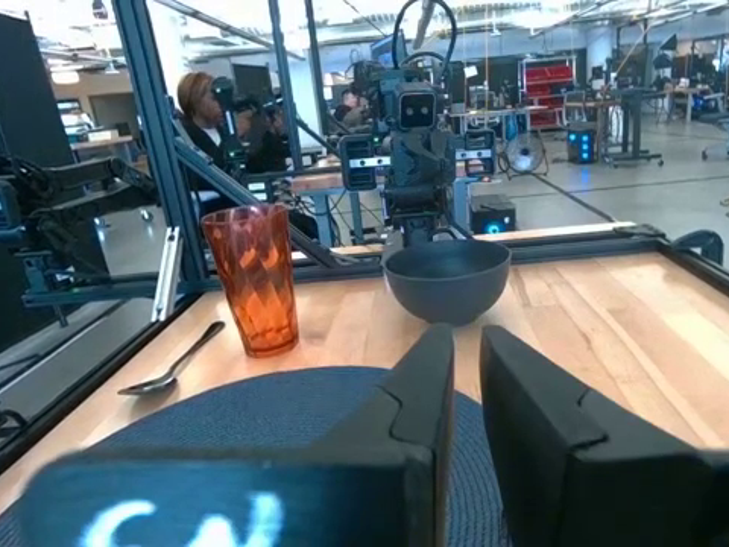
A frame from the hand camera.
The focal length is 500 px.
left or right to line up w/ the orange tumbler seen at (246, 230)?
=> left
how much further forward from fingertips to the orange tumbler
No need to be exact.
=> approx. 397 millimeters
